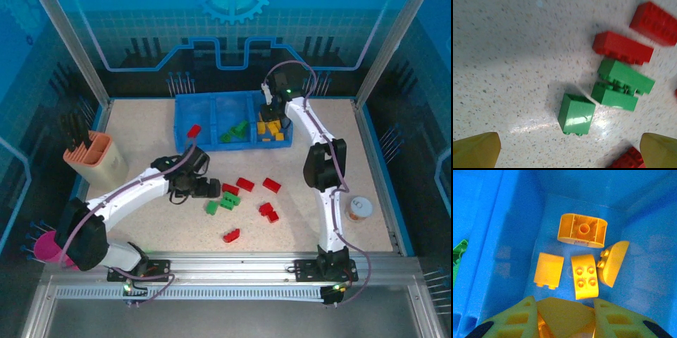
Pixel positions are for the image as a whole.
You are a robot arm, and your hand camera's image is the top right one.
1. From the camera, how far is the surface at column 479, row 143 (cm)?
It's 7cm away.
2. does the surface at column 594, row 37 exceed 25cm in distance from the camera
No
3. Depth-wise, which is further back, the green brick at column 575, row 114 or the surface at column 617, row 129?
The surface at column 617, row 129 is further away.
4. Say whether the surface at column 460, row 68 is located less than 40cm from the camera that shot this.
Yes
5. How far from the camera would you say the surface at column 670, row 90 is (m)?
The surface at column 670, row 90 sits about 0.23m away.
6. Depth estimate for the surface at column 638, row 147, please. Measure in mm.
Approximately 237mm.
